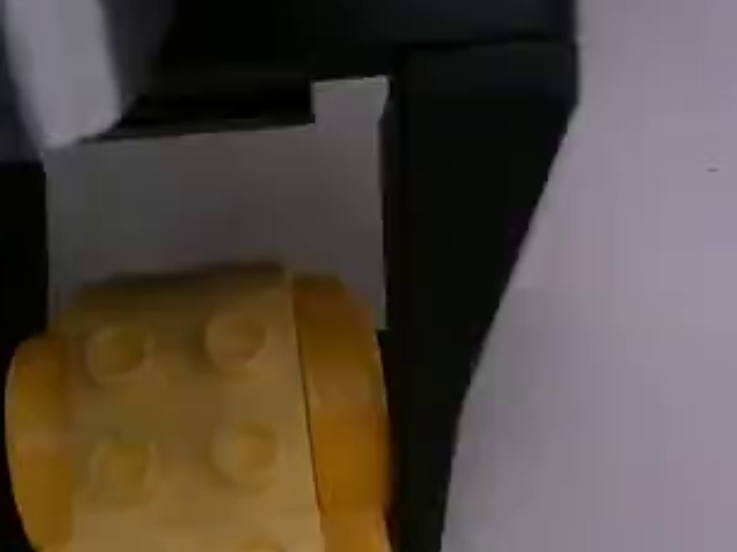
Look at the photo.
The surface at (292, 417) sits 0.121 m from the camera.
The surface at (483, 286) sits 0.115 m from the camera.
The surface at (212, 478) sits 0.117 m from the camera.
